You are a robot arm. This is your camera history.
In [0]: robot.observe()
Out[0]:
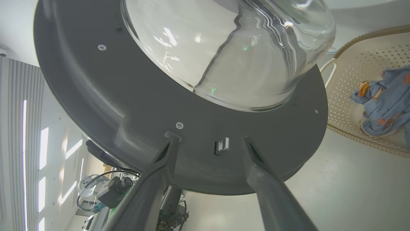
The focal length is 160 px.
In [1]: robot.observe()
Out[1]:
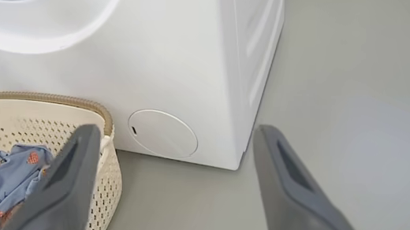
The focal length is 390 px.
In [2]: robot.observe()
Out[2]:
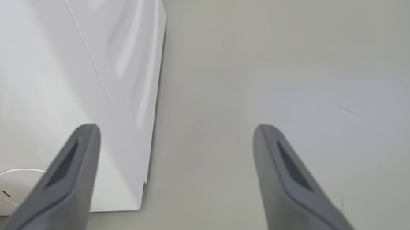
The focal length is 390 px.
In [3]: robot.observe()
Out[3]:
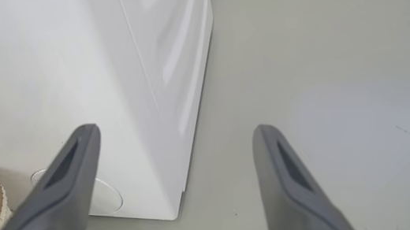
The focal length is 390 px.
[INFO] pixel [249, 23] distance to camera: 70.2 centimetres
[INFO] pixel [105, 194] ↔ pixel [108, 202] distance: 1.8 centimetres
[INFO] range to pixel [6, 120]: 33.7 centimetres
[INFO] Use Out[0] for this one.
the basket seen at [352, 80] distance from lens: 39.1 centimetres
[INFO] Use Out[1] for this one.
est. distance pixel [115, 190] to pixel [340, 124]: 34.6 centimetres
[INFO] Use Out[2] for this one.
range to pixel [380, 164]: 48.0 centimetres
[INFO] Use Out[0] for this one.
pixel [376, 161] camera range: 35.6 centimetres
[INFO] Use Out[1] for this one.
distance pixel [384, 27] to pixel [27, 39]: 64.9 centimetres
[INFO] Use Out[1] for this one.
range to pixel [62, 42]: 47.5 centimetres
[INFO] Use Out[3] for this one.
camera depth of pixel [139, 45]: 32.0 centimetres
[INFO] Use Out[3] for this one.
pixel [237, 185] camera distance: 48.9 centimetres
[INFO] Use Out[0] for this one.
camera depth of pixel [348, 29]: 38.0 centimetres
